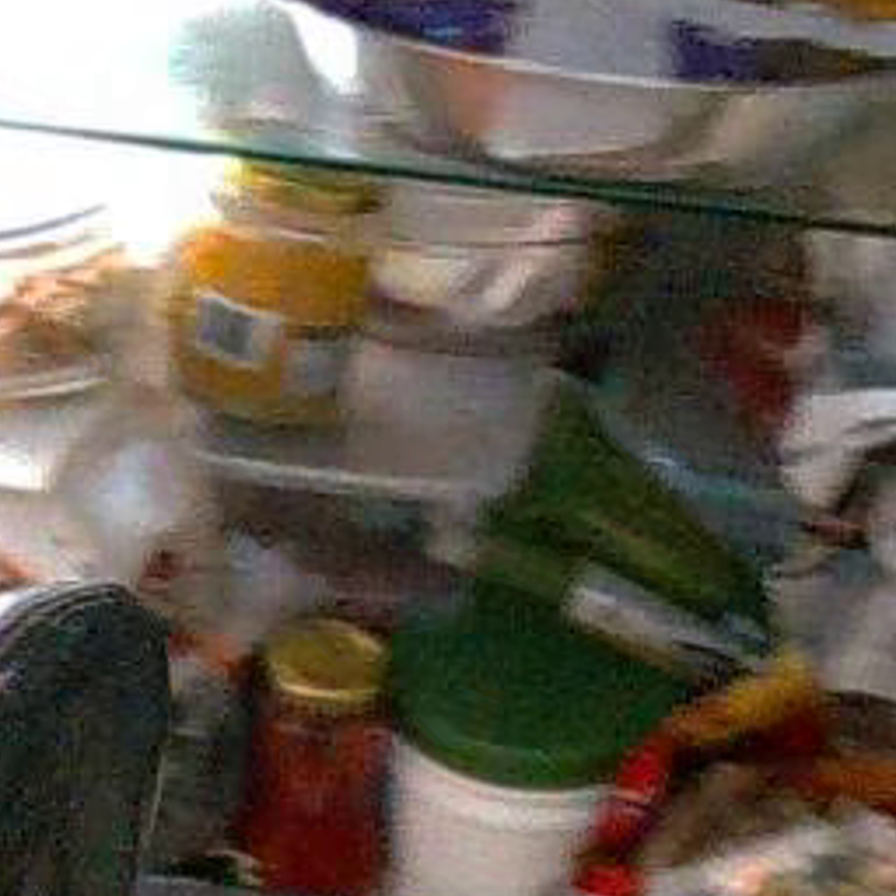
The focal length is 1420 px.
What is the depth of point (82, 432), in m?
0.42
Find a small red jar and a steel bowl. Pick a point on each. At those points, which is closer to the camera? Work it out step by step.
Small red jar: pixel (316, 750), depth ≈ 45.8 cm
Steel bowl: pixel (554, 110), depth ≈ 30.5 cm
Comparison: 30.5 < 45.8
Closer: steel bowl
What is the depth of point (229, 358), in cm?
47.7
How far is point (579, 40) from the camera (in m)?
0.32
